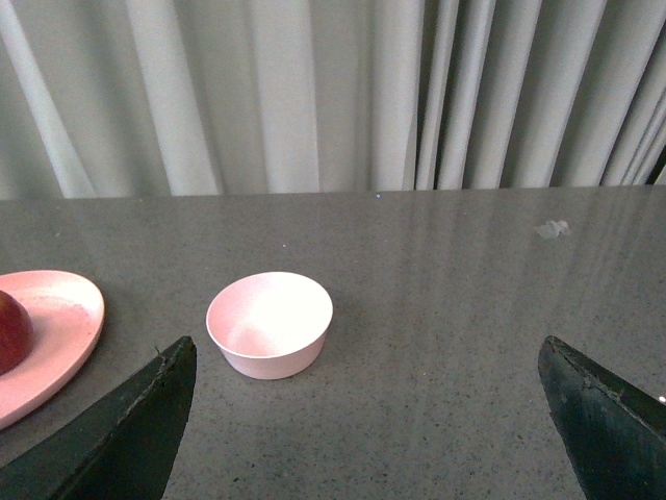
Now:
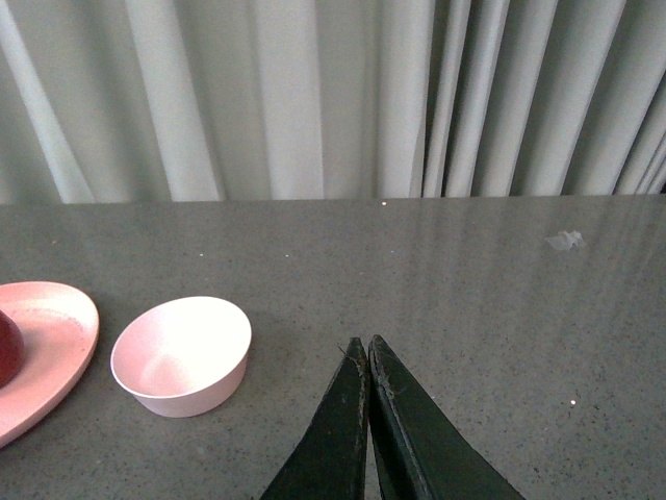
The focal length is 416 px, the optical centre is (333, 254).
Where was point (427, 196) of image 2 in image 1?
[419, 188]
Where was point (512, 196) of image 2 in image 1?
[502, 188]
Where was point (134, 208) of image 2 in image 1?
[135, 202]
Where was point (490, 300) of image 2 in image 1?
[479, 285]
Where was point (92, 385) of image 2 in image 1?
[98, 365]
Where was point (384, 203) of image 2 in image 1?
[378, 196]
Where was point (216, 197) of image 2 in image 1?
[215, 191]
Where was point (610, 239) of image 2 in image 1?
[595, 227]
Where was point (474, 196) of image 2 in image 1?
[465, 188]
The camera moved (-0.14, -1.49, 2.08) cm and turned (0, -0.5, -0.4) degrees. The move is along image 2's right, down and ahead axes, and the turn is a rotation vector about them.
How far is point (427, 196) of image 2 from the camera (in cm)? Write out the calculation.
In image 1: (419, 188)
Lens distortion: small
Without the rotation = (419, 188) rotated by (0, 0.5, 0.4) degrees = (423, 188)
Disparity in y = 188 - 196 = -8 px, too small to triangulate
Estimated depth: about 70.5 cm
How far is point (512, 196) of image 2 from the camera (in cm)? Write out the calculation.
In image 1: (502, 188)
Lens distortion: small
Without the rotation = (502, 188) rotated by (0, 0.5, 0.4) degrees = (507, 189)
Disparity in y = 189 - 196 = -7 px, too small to triangulate
Estimated depth: about 72.1 cm
